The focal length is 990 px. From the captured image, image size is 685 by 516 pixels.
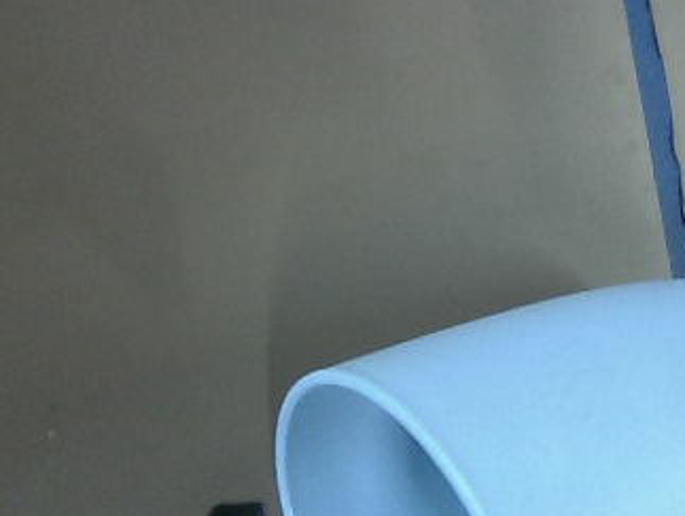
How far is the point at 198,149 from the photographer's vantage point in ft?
0.652

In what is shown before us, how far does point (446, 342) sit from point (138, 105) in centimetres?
7.2

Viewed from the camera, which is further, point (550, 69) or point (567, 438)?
point (550, 69)

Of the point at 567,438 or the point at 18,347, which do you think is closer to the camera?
the point at 567,438

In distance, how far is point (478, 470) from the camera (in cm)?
15.4

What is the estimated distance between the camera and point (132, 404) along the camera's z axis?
20.0cm

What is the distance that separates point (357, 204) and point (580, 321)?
0.181 ft

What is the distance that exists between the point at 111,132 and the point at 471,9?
83 millimetres

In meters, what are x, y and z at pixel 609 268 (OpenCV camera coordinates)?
(0.069, 0.003, 0.250)

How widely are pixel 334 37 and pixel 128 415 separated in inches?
3.38

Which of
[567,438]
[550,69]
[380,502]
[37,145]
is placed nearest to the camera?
[567,438]

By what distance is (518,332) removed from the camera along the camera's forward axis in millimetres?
185

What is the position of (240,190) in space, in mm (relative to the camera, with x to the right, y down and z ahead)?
(-20, -13, 204)

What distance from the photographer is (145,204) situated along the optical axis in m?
0.196

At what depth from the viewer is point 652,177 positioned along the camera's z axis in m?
0.253

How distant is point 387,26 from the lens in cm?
21.3

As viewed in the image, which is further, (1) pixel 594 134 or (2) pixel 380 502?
(1) pixel 594 134

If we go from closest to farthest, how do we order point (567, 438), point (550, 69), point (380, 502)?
point (567, 438)
point (380, 502)
point (550, 69)

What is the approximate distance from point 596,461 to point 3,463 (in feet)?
0.352

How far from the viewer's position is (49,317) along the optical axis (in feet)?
0.626

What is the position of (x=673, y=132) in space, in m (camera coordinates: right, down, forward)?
(0.087, -0.033, 0.253)

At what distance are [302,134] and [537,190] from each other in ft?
0.205

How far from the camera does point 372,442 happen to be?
208 mm
